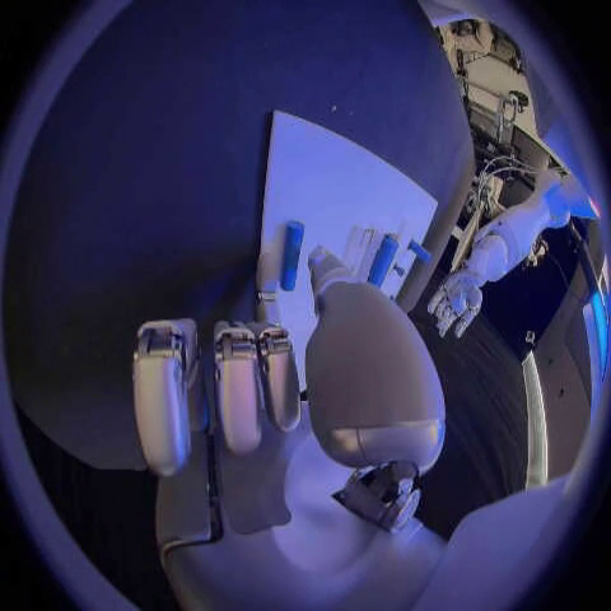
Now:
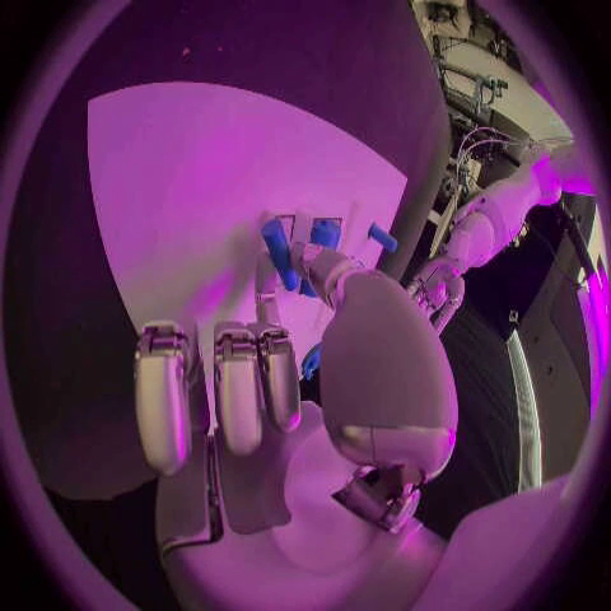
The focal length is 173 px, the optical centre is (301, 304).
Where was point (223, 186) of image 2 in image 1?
[339, 203]
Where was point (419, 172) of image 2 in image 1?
[447, 196]
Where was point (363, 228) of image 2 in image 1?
[404, 241]
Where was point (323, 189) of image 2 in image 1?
[386, 211]
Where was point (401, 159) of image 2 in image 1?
[434, 187]
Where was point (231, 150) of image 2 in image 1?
[347, 181]
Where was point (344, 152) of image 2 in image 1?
[400, 186]
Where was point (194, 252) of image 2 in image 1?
[313, 243]
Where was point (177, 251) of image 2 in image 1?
[305, 240]
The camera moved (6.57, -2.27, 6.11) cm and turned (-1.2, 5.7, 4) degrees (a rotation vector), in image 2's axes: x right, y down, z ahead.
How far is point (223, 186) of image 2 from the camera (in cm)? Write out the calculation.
Match in image 1: (339, 203)
Lens distortion: too large to triangulate
Depth: about 9.5 cm
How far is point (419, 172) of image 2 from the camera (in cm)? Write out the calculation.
Match in image 1: (447, 196)
Lens distortion: too large to triangulate
Depth: about 29.7 cm
